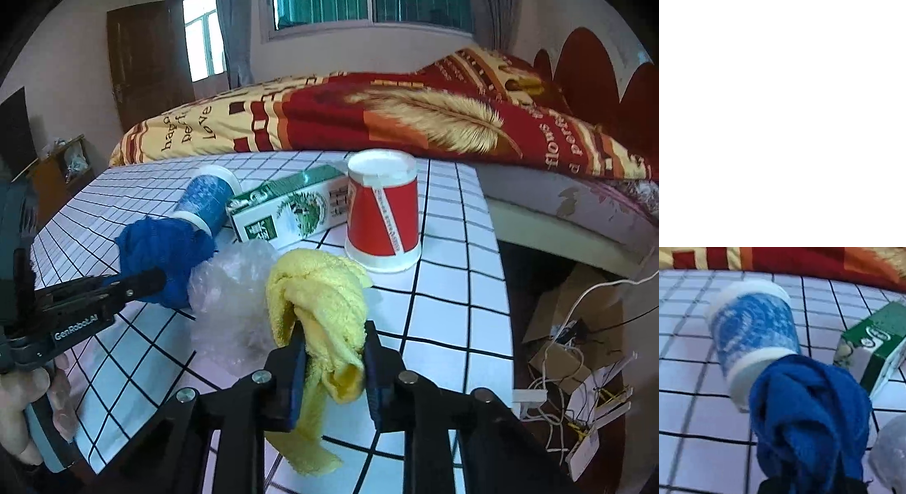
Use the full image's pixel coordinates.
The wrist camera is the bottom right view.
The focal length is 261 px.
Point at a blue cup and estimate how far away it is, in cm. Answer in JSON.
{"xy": [751, 332], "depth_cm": 15.9}
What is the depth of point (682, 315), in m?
0.258
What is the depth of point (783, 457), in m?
0.102
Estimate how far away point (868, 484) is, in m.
0.155
